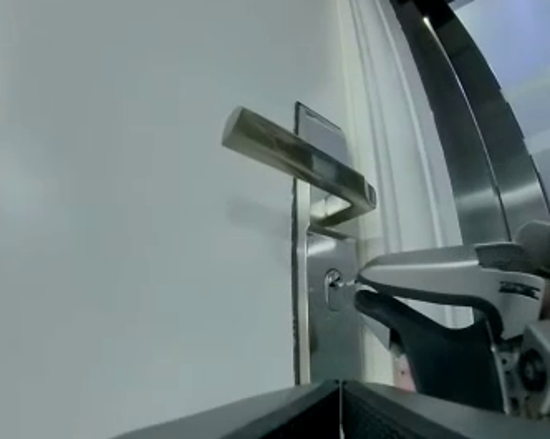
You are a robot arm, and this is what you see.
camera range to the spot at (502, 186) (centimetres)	43.7
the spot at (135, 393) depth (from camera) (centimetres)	12.0
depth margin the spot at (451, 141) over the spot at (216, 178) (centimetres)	29.5
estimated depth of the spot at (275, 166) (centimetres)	15.5
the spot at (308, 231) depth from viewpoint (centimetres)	21.3
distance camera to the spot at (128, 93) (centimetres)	17.7
